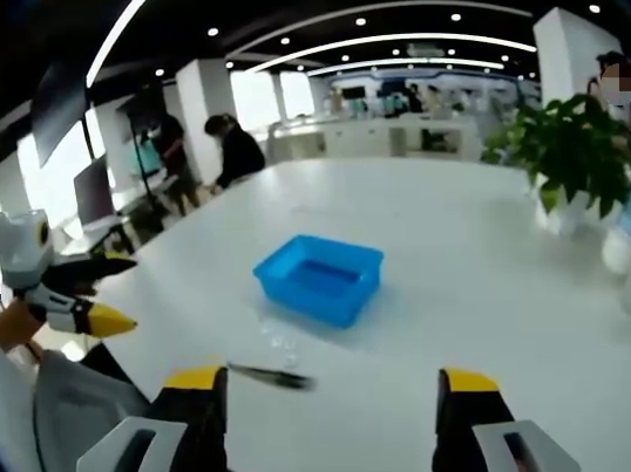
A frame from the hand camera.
Prompt: Estimate how far from the lens the spot at (221, 378) is. Give it in centimetres. Number only.
Response: 8.5

Prompt: nearer the camera? the spot at (187, 299) or the spot at (196, 197)
Response: spot at (187, 299)

Prompt: Need to know if the spot at (318, 305) is further from the camera than the spot at (352, 149). Reply YES or NO.
Response: NO

Prompt: What depth would a depth sensor at the camera report for the spot at (392, 145), in centimetres? Number only.
Response: 245.3

Prompt: what is distance of the spot at (483, 325) to the camera
Give it in centimetres. Number only.
Response: 26.3

Prompt: So how far is the spot at (196, 197) from the spot at (392, 145), in centimetres? Number only.
Response: 214.7

